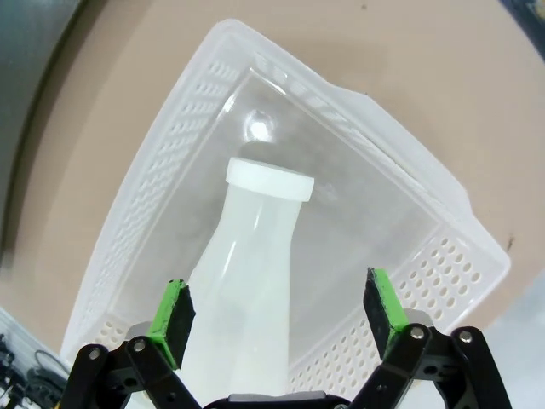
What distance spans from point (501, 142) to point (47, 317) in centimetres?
50.4

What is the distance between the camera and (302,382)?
259 mm

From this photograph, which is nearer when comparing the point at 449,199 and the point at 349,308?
the point at 449,199

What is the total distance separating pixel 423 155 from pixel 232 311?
135mm

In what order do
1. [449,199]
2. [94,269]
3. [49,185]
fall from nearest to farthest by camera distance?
[449,199] < [94,269] < [49,185]

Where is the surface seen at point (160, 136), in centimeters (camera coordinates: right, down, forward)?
(-5.3, -3.5, 13.6)

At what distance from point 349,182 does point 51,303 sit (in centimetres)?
34.1

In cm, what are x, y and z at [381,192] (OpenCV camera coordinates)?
(7.9, -1.4, 21.3)

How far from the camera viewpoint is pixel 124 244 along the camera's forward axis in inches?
7.58

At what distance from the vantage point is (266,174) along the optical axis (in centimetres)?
15.7

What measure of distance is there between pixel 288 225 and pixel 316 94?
0.08 meters

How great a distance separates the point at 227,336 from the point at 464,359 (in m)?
0.14

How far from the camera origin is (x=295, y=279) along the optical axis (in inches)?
9.56

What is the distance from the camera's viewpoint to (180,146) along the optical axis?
0.17m

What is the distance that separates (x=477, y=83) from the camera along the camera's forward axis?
178mm

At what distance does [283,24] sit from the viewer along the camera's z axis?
0.576 feet

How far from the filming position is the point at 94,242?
0.24m

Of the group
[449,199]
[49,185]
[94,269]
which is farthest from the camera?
[49,185]

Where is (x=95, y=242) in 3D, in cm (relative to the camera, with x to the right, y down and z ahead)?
(-15.8, 2.8, 24.4)

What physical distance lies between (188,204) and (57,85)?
0.497 feet

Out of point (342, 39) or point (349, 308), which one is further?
point (349, 308)

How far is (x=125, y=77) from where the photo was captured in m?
0.19

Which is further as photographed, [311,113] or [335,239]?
[335,239]
